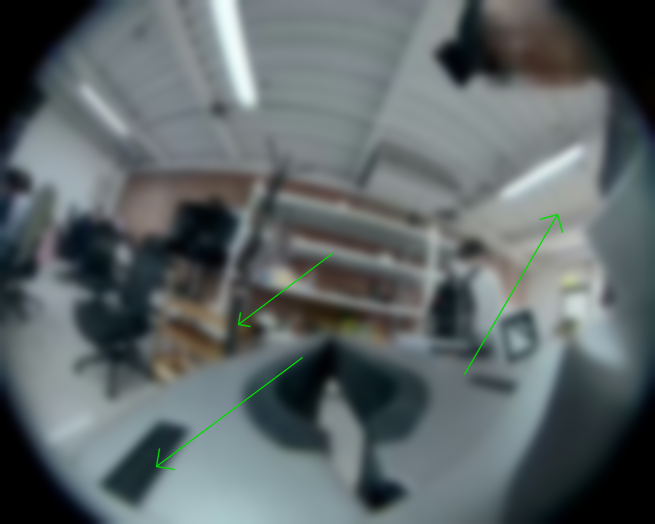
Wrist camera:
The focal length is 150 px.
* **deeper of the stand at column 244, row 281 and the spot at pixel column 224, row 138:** the spot at pixel column 224, row 138
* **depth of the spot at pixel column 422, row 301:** 2.08 m
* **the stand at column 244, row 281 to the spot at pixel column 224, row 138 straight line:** 2.34 m
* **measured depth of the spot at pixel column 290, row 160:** 2.19 m
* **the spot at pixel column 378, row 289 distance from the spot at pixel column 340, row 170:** 1.89 m
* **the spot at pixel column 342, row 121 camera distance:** 1.42 m
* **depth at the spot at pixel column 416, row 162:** 1.50 m
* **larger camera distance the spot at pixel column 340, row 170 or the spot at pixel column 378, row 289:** the spot at pixel column 340, row 170
